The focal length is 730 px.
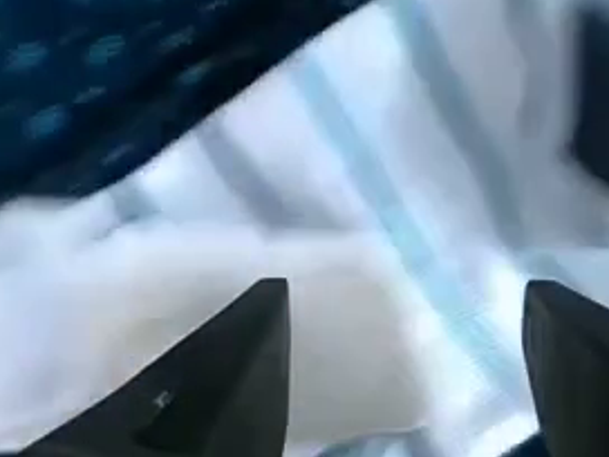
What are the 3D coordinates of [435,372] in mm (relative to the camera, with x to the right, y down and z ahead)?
(24, 26, 131)

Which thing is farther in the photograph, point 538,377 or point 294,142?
point 294,142

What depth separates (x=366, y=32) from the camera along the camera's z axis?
0.445 ft

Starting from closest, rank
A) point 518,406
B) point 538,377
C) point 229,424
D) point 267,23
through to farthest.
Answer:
1. point 229,424
2. point 538,377
3. point 518,406
4. point 267,23

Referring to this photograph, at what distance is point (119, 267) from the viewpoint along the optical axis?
0.439 feet

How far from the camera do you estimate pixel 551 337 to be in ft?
0.30

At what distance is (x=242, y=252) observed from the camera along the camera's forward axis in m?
0.14

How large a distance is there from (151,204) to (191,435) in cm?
8.0

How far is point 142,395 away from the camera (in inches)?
2.74

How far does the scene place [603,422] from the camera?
8.0 centimetres

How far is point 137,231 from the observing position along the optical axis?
13.6 cm

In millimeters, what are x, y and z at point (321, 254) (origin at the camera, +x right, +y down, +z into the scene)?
(3, 5, 134)

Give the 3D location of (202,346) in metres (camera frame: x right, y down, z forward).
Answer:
(-0.011, 0.013, 0.081)

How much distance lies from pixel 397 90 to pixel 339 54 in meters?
0.01

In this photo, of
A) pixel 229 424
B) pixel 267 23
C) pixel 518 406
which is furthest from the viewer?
pixel 267 23

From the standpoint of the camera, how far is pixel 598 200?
0.14 m

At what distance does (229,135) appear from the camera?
0.450 feet

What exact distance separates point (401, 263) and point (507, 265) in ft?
0.07

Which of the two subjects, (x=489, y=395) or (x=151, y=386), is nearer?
(x=151, y=386)

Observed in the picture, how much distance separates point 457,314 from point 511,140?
0.116ft

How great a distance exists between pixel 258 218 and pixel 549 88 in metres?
0.06

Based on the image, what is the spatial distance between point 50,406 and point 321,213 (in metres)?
0.06
